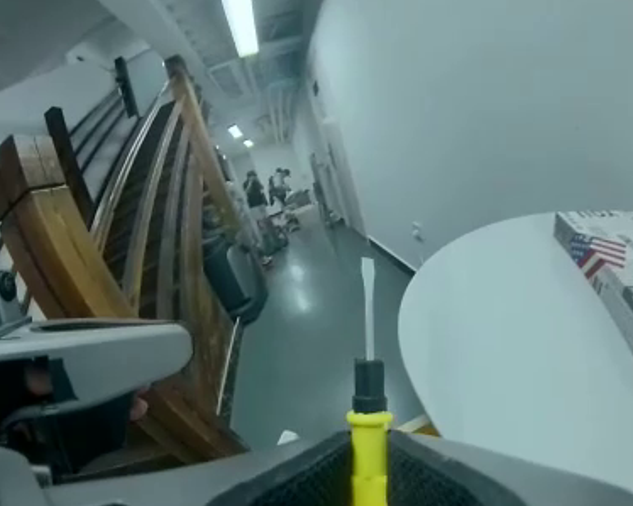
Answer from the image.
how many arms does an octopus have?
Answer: An octopus has eight arms.
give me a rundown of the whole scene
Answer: The view looks down a long indoor corridor with a smooth grey floor, white walls and ceiling lights, and a few people stand at the far end. A wooden structure with slats and dark railings is on the left, and a white round-edged table with a box on it is on the right. A tool with a yellow and black handle points up in the foreground.
I wonder if pixel (x=449, y=77) is further away from the camera than the screwdriver at (x=369, y=493).
Answer: yes
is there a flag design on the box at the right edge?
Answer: Yes, the box has a stars-and-stripes design on its side.
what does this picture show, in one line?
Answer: A wrist or gripper camera view of a yellow-handled screwdriver pointing up in front of a corridor, with a wooden structure on the left and a white table on the right.
